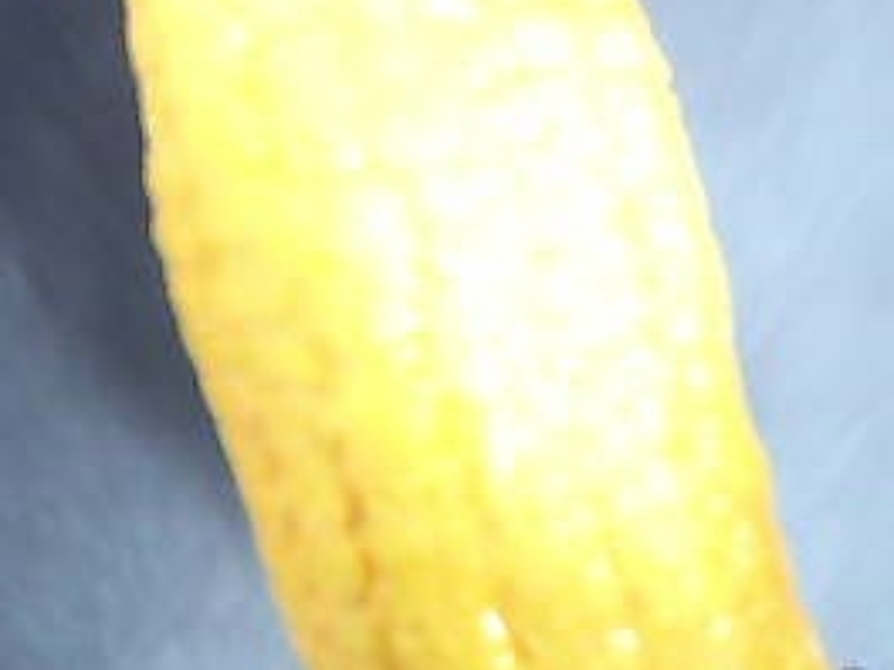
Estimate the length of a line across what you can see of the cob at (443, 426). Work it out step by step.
Physical size: about 3.5 cm
Edges: (241, 483), (733, 345)
Apparent size = sqrt((733 - 241)^2 + (483 - 345)^2) = 511 px
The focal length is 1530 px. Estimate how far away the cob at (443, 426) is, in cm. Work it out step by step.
Depth = focal length * physical size / apparent size = 1530 * 3.5 / 511 = 10.5 cm
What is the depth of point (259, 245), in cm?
9.6
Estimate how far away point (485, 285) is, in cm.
9.5
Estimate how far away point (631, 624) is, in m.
0.099
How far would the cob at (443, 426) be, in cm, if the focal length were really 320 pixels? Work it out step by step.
Depth = focal length * physical size / apparent size = 320 * 3.5 / 511 = 2.2 cm
